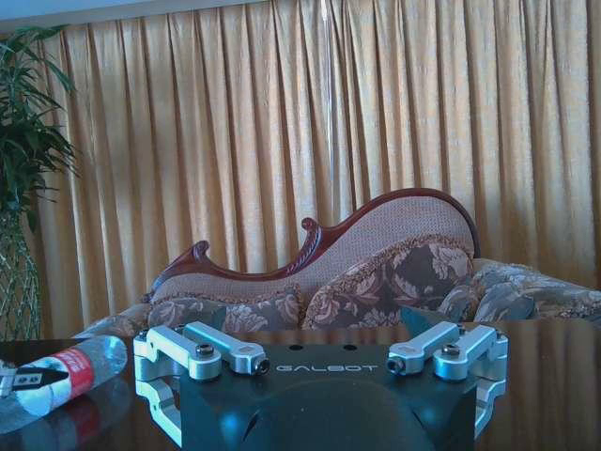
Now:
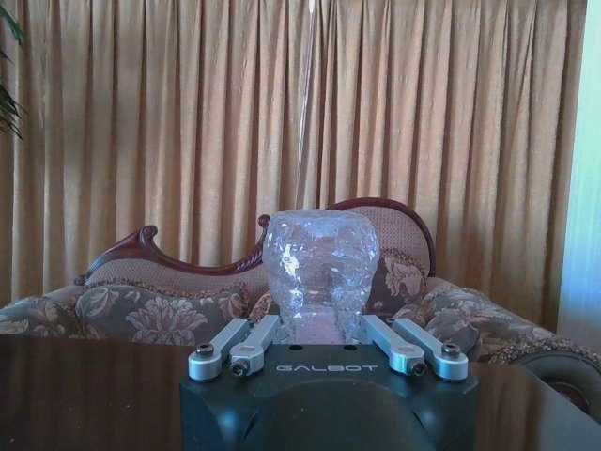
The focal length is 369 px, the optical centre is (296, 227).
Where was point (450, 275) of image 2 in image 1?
[495, 255]
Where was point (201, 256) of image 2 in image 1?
[249, 264]
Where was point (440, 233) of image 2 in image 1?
[480, 215]
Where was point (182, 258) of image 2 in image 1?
[233, 269]
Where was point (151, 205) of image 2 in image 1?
[197, 223]
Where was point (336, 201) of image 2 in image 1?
[372, 197]
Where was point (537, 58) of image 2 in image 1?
[558, 27]
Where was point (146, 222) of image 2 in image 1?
[195, 239]
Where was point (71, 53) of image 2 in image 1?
[111, 93]
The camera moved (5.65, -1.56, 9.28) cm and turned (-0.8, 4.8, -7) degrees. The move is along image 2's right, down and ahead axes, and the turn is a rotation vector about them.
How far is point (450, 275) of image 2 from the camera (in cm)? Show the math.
Same point in image 1: (495, 255)
Lens distortion: small
With the camera's turn undone = (495, 255) rotated by (0.8, -4.8, 7) degrees = (452, 270)
Disparity in y = 270 - 275 = -5 px, too small to triangulate
Estimated depth ~ 230.2 cm
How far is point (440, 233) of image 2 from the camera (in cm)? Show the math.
Same point in image 1: (480, 215)
Lens distortion: small
With the camera's turn undone = (480, 215) rotated by (0.8, -4.8, 7) degrees = (443, 230)
Disparity in x = 443 - 440 = 3 px, too small to triangulate
Estimated depth ~ 230.9 cm
